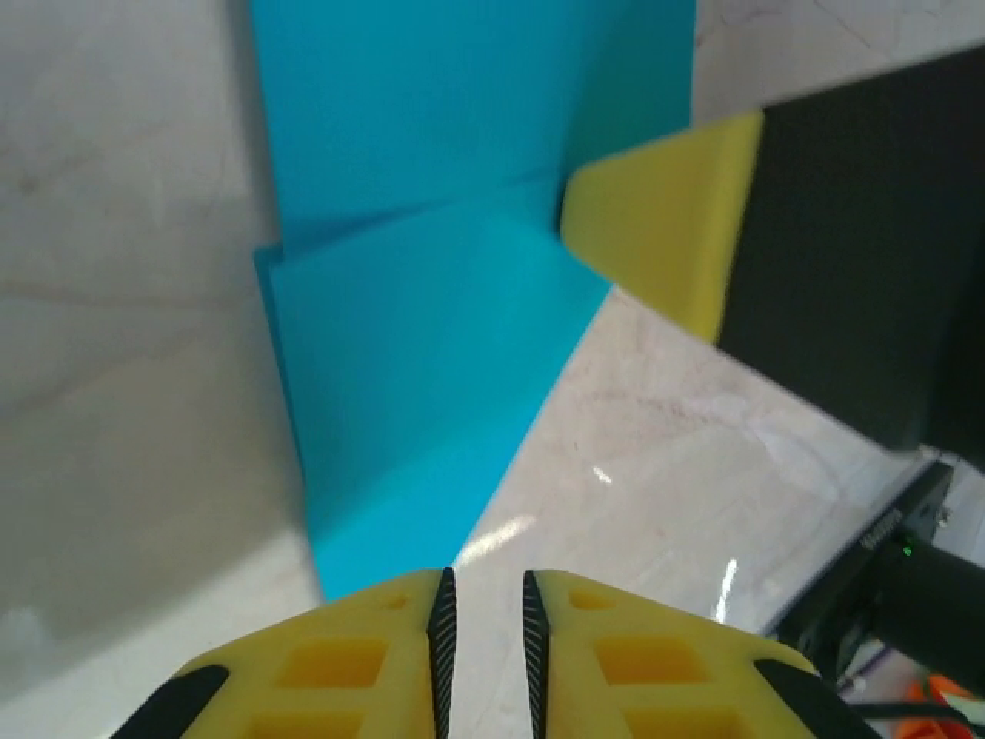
Distance and direction, both horizontal and vertical, from the gripper's aim to the sheet at pixel (416, 356), in cm?
Left by 1.3cm / up by 2.8cm
How far is the sheet at pixel (416, 356) beyond where the jaws currently end, along the gripper axis, in cm?
Approximately 3.0cm
